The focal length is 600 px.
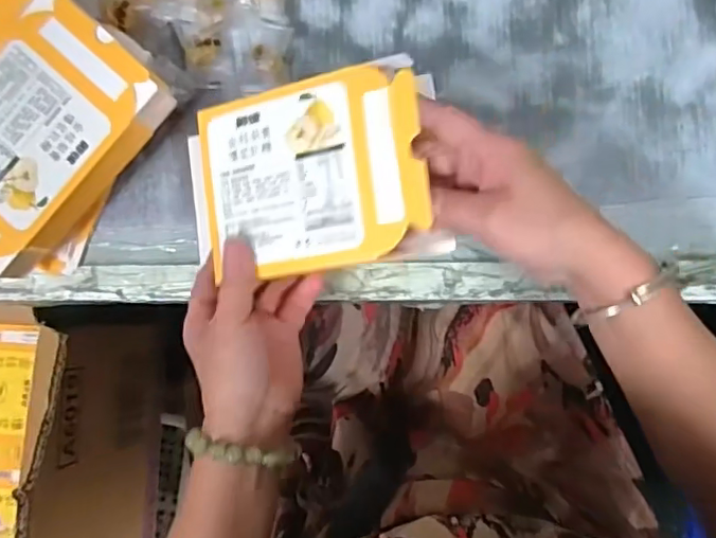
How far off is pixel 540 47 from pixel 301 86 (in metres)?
0.172

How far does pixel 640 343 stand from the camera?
0.292m

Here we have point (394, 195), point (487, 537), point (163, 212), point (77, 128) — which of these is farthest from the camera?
point (163, 212)

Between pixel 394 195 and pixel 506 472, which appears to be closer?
pixel 394 195

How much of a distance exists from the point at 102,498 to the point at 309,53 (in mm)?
540

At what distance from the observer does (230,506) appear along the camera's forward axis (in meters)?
0.318

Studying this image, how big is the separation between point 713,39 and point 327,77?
0.253 meters

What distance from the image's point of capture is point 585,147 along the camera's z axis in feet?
1.287

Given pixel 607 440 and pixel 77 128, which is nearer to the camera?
pixel 77 128

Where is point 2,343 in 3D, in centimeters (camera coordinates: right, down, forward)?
(-44.8, 9.4, 75.8)

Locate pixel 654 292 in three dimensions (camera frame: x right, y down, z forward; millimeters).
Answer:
(142, 11, 289)

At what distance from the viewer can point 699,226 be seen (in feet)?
1.244

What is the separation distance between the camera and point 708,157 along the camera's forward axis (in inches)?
14.99

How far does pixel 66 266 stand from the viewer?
1.408 feet

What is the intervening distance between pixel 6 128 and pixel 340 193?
231 millimetres

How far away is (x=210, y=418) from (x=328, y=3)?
0.291m

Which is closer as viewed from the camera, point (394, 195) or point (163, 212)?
point (394, 195)

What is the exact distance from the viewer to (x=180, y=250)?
42.3 cm

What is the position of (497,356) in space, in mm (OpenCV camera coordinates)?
(102, 64, 443)

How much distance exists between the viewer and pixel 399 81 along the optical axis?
31.2cm

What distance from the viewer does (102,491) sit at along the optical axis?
674 millimetres

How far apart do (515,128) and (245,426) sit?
0.832ft

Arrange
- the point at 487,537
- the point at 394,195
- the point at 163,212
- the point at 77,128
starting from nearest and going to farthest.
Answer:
the point at 487,537
the point at 394,195
the point at 77,128
the point at 163,212
